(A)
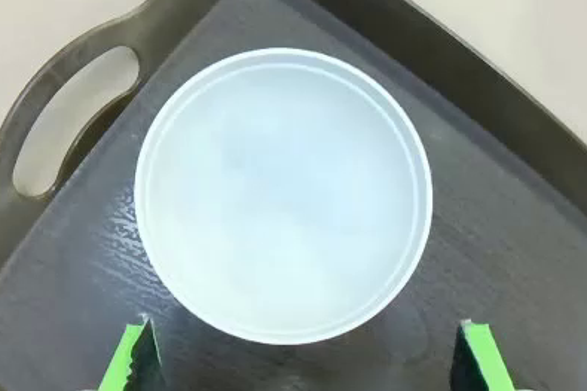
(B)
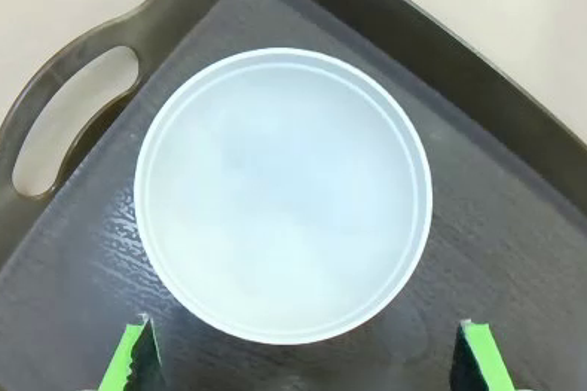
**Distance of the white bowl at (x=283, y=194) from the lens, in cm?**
24.5 centimetres

